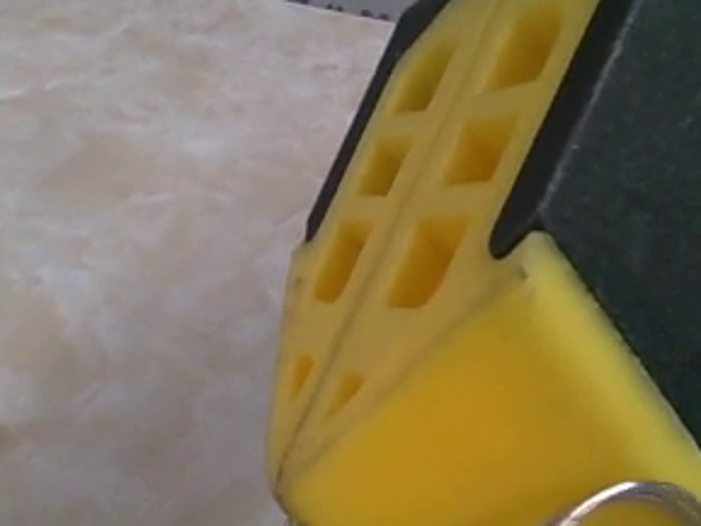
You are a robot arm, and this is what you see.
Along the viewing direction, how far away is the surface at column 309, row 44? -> 55.3 cm
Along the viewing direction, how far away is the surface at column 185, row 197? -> 41.5 cm
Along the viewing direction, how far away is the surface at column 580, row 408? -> 8.2 cm
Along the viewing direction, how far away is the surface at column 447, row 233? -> 9.5 cm
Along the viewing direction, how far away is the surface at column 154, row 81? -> 50.2 cm
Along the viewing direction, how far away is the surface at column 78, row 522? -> 27.1 cm
